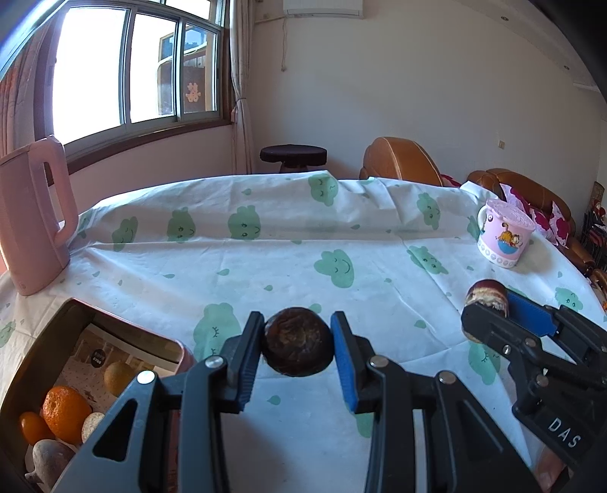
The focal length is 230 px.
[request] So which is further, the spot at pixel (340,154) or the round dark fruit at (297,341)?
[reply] spot at pixel (340,154)
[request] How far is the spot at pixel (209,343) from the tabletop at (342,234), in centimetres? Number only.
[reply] 21.6
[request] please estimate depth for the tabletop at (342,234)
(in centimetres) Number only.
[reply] 30.8
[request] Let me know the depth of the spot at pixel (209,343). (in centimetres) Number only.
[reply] 16.8
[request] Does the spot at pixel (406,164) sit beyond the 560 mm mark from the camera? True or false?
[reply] true
